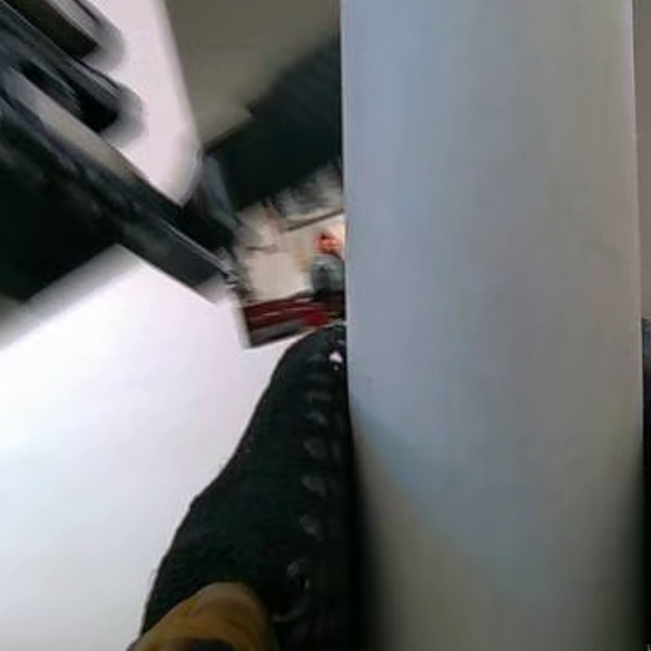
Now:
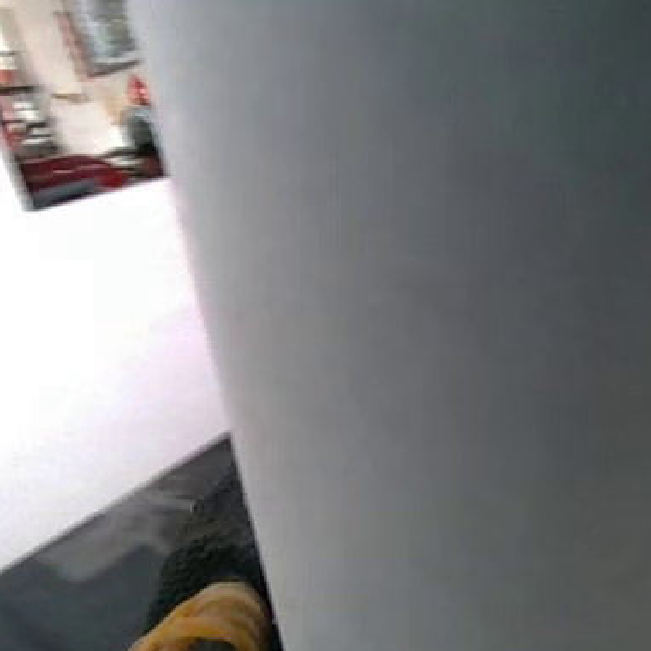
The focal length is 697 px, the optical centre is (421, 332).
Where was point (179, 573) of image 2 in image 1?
on the gripper
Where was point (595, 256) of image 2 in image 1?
out of view
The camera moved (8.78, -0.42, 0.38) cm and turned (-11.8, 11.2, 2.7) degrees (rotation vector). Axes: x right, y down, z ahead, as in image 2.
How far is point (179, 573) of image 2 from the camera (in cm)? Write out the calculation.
In image 1: it moves with the camera, so can't triangulate
Depth: about 6.9 cm
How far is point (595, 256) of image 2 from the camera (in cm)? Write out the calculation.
In image 1: out of view, so can't triangulate
Depth: about 4.2 cm
